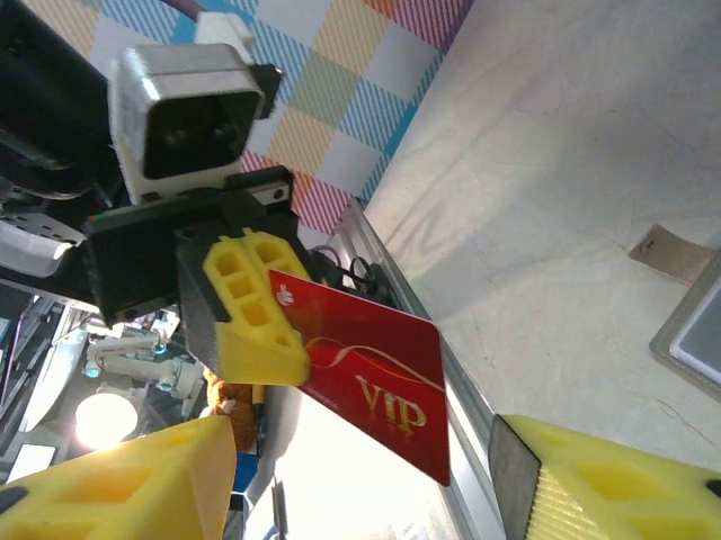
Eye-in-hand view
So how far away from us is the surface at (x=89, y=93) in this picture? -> 20.6 cm
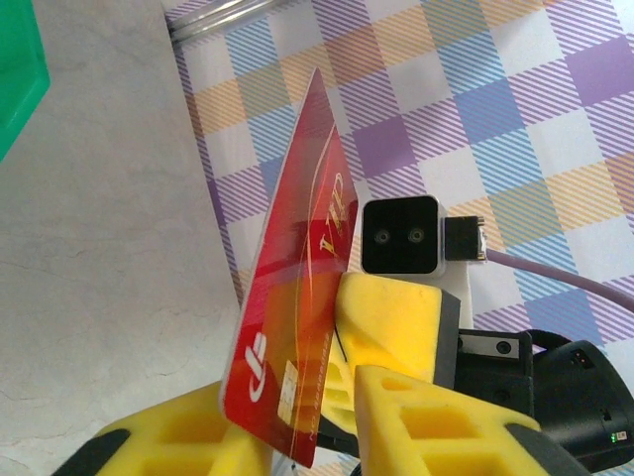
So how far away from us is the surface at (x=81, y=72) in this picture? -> 40.8 cm
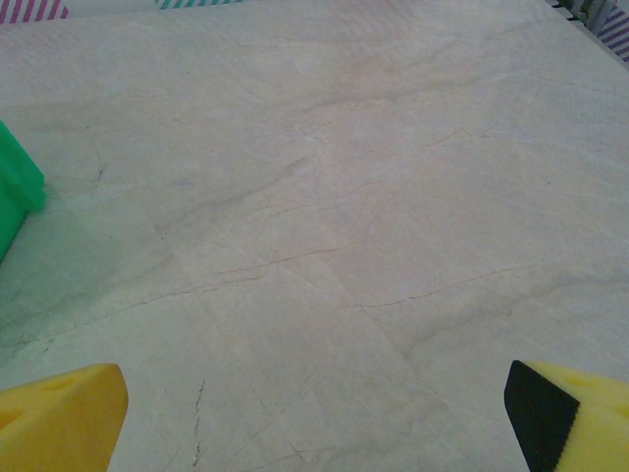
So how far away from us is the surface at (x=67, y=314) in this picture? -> 17.4 cm
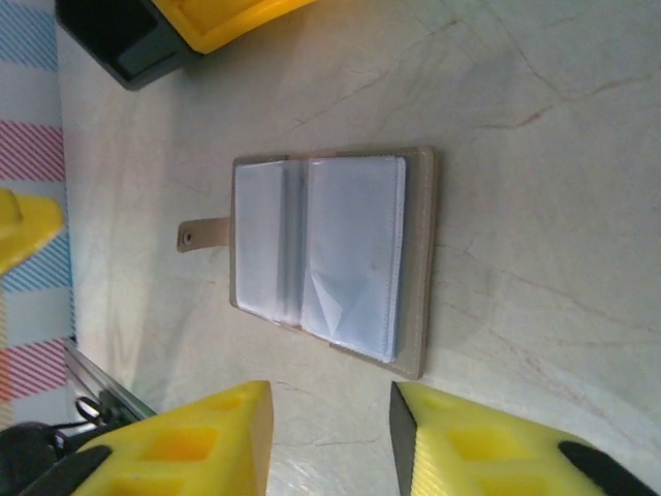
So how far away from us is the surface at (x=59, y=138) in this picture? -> 65.5 cm
